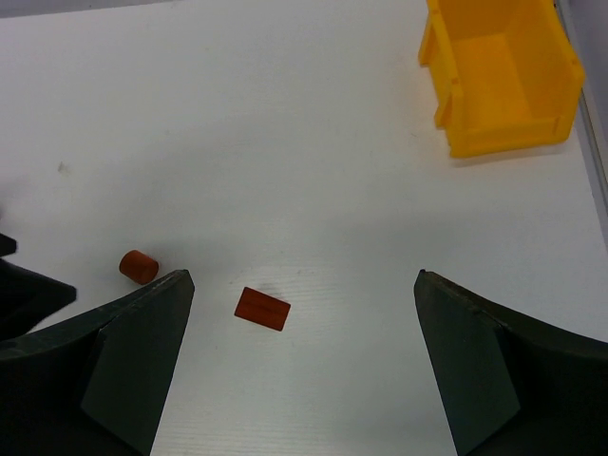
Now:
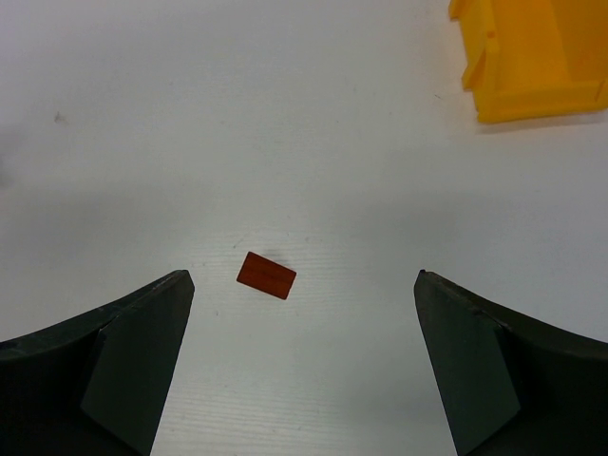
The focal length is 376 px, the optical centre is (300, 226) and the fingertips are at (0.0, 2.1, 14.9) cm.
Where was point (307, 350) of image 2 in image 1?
[304, 378]
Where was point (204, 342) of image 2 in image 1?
[205, 376]
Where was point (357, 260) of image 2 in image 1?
[348, 290]
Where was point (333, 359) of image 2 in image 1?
[330, 386]
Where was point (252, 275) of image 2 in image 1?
[248, 309]
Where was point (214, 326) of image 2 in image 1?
[213, 359]
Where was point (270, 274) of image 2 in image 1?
[265, 307]
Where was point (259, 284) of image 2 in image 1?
[256, 317]
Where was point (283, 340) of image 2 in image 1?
[281, 370]
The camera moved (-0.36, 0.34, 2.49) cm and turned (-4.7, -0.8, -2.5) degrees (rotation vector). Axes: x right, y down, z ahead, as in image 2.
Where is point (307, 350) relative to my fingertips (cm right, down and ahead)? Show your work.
In image 1: (304, 378)
Lens distortion: small
Corrected for the turn = (304, 378) rotated by (4.7, 0.8, 2.5) degrees = (303, 343)
Disparity in y = 343 − 350 = -7 px, too small to triangulate
Depth by eye ≈ 35.1 cm
Right of the camera = (x − centre x) × depth / focal length = (307 − 300) × 35.1 / 376 = 0.7 cm
Down from the camera = (y − centre y) × depth / focal length = (350 − 226) × 35.1 / 376 = 11.6 cm
Offset = (right, down, depth) − fingertips = (0.7, 11.6, 35.1) − (0.0, 2.1, 14.9) = (0.7, 9.5, 20.2) cm
Is that point where the fingertips would close? no
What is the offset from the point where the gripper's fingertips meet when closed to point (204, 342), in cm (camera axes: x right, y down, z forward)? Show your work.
In image 1: (205, 376)
Lens distortion: small
Corrected for the turn = (205, 376) rotated by (4.7, 0.8, 2.5) degrees = (208, 337)
Disparity in y = 337 − 342 = -5 px, too small to triangulate
Depth by eye ≈ 36.4 cm
Right of the camera = (x − centre x) × depth / focal length = (204 − 300) × 36.4 / 376 = -9.3 cm
Down from the camera = (y − centre y) × depth / focal length = (342 − 226) × 36.4 / 376 = 11.2 cm
Offset = (right, down, depth) − fingertips = (-9.3, 11.2, 36.4) − (0.0, 2.1, 14.9) = (-9.3, 9.1, 21.5) cm
Is that point where the fingertips would close? no
